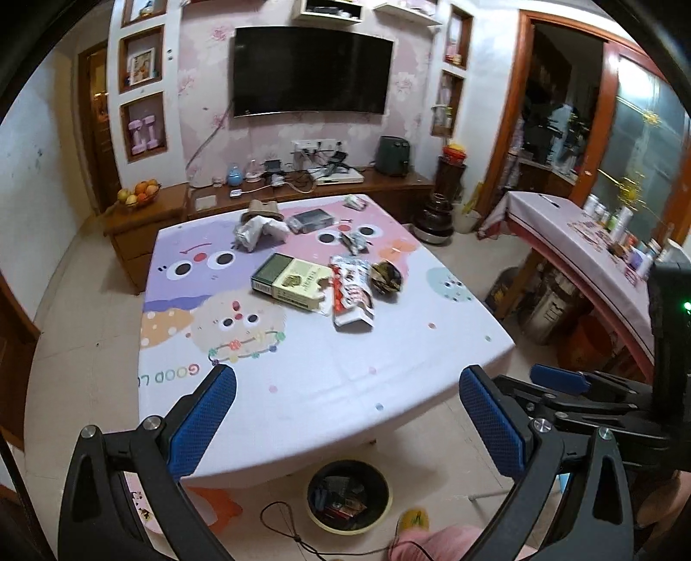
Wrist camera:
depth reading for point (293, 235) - 63 cm
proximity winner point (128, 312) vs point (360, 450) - point (360, 450)
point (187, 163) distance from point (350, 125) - 117 cm
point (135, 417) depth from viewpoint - 79 cm
